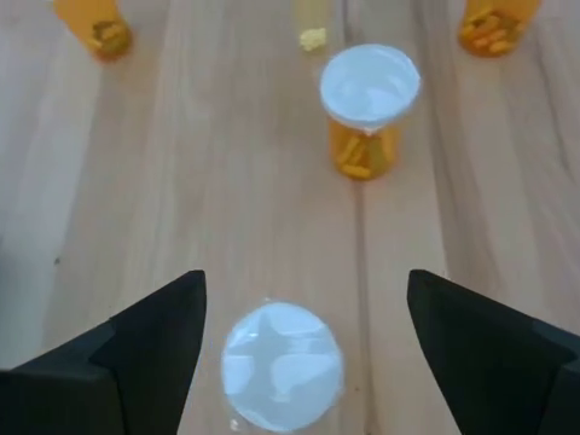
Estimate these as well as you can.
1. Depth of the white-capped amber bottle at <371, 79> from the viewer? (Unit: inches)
about 7.1 inches
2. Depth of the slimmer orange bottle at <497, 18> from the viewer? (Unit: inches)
about 8.9 inches
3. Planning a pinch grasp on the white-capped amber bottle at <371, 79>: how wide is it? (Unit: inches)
about 1.5 inches
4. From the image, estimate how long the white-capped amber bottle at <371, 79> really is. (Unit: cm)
about 7.1 centimetres
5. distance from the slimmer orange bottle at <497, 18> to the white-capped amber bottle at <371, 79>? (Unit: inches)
about 4.4 inches
